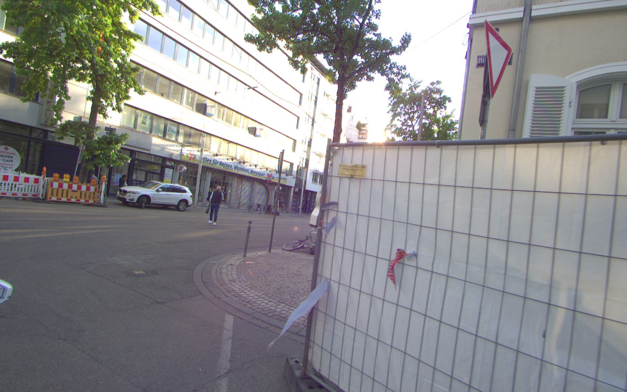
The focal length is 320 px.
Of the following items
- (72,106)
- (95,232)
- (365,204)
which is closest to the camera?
(365,204)

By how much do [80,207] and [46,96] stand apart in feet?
17.5

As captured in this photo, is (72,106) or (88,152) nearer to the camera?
(88,152)

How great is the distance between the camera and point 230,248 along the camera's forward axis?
9.52 m

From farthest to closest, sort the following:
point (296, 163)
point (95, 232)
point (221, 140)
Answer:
point (296, 163) → point (221, 140) → point (95, 232)

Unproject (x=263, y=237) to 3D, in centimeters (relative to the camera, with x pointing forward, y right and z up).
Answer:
(1330, -211, -130)

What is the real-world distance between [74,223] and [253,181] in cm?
2821

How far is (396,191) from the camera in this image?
7.34 feet

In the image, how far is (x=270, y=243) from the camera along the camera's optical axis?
11738 mm

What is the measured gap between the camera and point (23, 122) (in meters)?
18.2

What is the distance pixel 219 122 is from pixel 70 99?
12772mm

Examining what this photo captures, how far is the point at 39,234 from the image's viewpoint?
750 cm

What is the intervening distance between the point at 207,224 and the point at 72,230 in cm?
654

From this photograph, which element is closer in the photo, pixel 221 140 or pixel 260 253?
pixel 260 253

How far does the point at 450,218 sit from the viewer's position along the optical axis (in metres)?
1.96

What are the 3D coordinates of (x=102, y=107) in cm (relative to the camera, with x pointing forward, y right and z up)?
(1827, -1206, 530)

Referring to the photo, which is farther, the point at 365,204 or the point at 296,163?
the point at 296,163

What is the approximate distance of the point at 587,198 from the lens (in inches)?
59.1

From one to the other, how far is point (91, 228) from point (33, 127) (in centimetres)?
1430

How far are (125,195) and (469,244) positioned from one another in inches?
861

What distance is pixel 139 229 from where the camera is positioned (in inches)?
411

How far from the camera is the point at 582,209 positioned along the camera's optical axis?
4.99ft

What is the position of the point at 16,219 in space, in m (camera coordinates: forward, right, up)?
(9.16, -8.48, -0.39)
